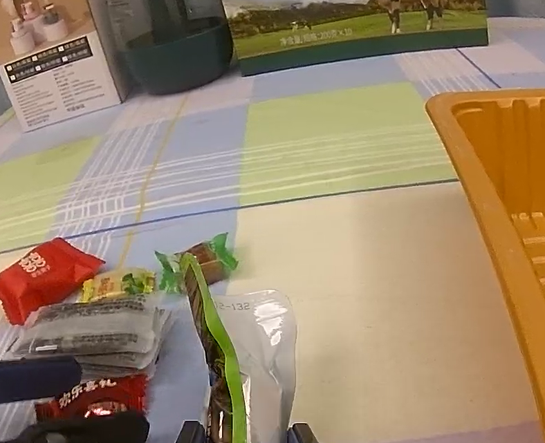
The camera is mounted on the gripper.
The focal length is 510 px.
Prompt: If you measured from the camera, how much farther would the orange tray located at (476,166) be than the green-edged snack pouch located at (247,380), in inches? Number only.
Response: 2.7

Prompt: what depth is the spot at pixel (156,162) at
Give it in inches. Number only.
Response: 16.1

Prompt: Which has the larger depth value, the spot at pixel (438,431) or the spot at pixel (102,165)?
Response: spot at pixel (102,165)

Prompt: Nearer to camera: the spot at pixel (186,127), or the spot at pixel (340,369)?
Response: spot at pixel (340,369)

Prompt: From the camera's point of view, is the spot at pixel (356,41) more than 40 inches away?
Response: No.

